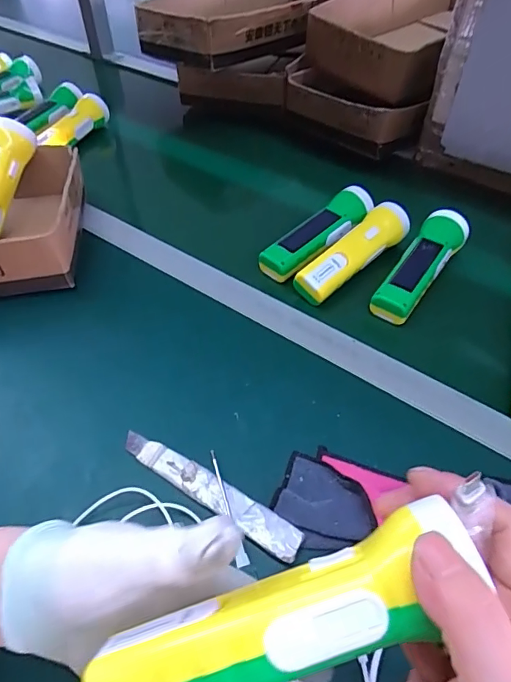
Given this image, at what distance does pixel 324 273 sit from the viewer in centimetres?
53.4

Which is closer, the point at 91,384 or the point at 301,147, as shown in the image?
the point at 91,384

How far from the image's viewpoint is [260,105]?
84.6 cm

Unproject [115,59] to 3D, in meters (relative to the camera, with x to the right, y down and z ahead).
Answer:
(-0.324, -0.653, 1.102)

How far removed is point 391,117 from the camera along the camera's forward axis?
70.6cm

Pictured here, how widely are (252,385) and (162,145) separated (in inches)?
23.74

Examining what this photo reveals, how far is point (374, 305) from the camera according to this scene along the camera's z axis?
52.5cm

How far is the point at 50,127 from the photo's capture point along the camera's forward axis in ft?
2.583

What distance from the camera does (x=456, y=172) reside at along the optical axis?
724 millimetres

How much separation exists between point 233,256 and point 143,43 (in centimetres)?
41.9

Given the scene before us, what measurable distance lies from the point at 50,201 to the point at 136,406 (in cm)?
39.5

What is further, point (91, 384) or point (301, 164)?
point (301, 164)

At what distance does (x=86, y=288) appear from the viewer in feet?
1.858

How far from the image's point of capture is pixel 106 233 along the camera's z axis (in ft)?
2.056

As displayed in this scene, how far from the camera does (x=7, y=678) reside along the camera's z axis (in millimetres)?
313

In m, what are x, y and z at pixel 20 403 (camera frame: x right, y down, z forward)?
(-0.226, 0.060, 0.457)

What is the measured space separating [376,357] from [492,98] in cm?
46.8

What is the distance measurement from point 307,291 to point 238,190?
0.430m

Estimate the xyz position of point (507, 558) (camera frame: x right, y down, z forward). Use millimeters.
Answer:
(105, 90, 198)

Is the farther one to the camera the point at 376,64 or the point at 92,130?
the point at 92,130

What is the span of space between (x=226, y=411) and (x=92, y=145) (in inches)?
25.22

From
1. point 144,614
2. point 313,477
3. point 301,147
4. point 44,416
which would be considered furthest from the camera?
point 301,147

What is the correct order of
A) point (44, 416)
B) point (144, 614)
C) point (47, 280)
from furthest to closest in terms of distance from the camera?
1. point (47, 280)
2. point (44, 416)
3. point (144, 614)
